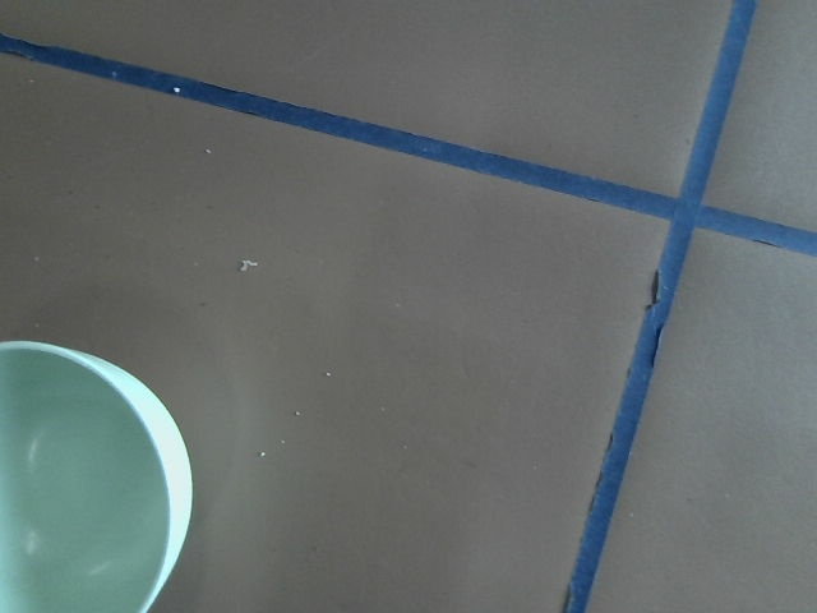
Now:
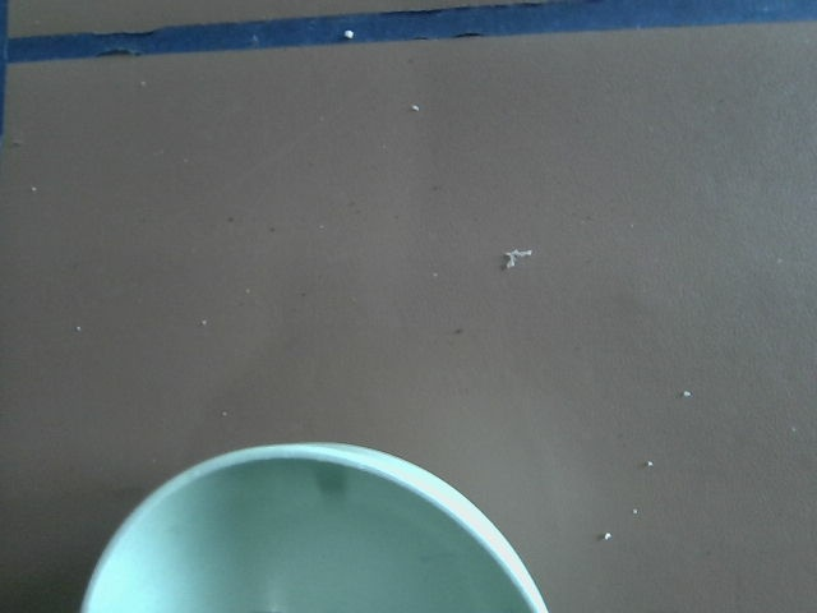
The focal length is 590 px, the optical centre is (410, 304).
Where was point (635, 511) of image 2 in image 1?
[282, 441]
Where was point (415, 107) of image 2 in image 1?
[208, 151]
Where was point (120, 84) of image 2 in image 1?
[15, 77]
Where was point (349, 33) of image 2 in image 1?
[176, 89]
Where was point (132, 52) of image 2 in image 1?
[27, 57]
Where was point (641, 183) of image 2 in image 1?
[332, 237]
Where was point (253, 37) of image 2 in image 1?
[113, 72]
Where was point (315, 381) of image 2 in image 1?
[103, 315]
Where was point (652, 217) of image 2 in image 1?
[333, 260]
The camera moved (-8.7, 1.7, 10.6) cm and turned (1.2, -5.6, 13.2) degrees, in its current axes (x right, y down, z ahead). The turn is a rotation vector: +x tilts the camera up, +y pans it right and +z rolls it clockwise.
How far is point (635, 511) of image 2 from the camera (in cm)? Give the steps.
Match in image 1: (282, 441)
Lens distortion: small
With the camera's turn undone = (282, 441) rotated by (-1.2, 5.6, -13.2) degrees = (376, 471)
Shift in x = 376 - 635 = -259 px
Pixels from centre = 376 - 410 = -34 px
Depth = (focal length * move right - pixels from centre * move ahead) / shift = (590 * (-8.7) - (-34) * 10.6) / (-259) = (-5133 - (-360.4)) / (-259) = -4772.6 / (-259) = 18.4 cm
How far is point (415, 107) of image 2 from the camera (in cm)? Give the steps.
Match in image 1: (208, 151)
Lens distortion: small
With the camera's turn undone = (208, 151) rotated by (-1.2, 5.6, -13.2) degrees = (244, 210)
Shift in x = 244 - 415 = -171 px
Pixels from centre = 244 - 410 = -166 px
Depth = (focal length * move right - pixels from centre * move ahead) / shift = (590 * (-8.7) - (-166) * 10.6) / (-171) = (-5133 - (-1759.6)) / (-171) = -3373.4 / (-171) = 19.7 cm
